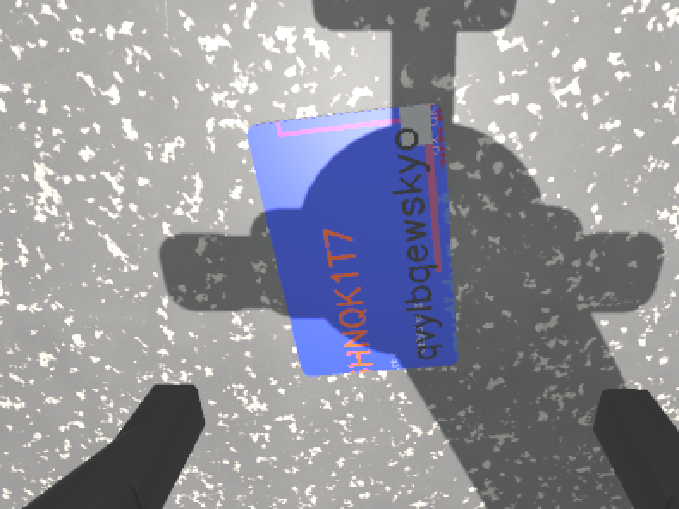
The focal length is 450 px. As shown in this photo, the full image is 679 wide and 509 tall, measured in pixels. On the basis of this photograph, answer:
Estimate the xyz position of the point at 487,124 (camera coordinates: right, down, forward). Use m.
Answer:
(0.040, -0.035, 0.117)

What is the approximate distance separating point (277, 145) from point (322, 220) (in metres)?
0.025

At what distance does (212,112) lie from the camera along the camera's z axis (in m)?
0.125

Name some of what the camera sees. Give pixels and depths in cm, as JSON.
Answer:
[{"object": "card", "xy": [361, 236], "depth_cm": 13.4}]

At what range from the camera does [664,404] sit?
148 mm

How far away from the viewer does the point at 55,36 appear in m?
0.122

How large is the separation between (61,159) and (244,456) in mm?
122

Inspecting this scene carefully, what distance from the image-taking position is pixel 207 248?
0.143m

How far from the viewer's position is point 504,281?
136 mm

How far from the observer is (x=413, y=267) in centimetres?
13.6

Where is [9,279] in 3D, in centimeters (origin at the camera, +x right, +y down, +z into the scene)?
(-10.6, 0.8, 15.6)

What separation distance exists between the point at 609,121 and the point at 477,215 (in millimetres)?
43

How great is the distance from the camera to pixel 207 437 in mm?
177

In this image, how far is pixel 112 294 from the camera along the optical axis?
0.154 meters
